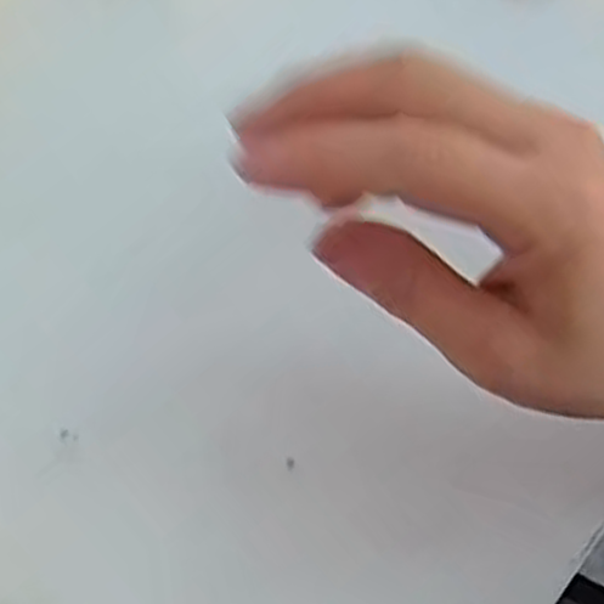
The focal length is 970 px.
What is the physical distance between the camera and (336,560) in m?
0.352

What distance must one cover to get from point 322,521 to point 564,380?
136 millimetres

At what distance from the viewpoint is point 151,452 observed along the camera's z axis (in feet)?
1.206

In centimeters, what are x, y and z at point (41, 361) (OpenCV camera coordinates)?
(-9.9, 2.4, 38.0)

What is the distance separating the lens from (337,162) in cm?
23.0

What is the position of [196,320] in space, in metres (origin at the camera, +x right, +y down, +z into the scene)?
(-0.042, 0.009, 0.392)

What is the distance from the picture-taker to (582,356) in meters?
0.251

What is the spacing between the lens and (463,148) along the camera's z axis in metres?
0.228

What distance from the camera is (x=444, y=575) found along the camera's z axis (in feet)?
1.152

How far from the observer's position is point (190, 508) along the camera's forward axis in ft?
1.175

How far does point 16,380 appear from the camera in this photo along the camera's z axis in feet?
1.227

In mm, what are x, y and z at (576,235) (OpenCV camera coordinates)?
(65, -15, 230)

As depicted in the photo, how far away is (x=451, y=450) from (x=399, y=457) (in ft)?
0.068

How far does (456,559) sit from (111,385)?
0.148 metres

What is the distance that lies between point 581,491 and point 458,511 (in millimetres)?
48

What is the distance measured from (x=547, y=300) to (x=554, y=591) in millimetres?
154

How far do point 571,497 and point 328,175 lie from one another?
19.4 cm

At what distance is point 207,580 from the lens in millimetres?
345
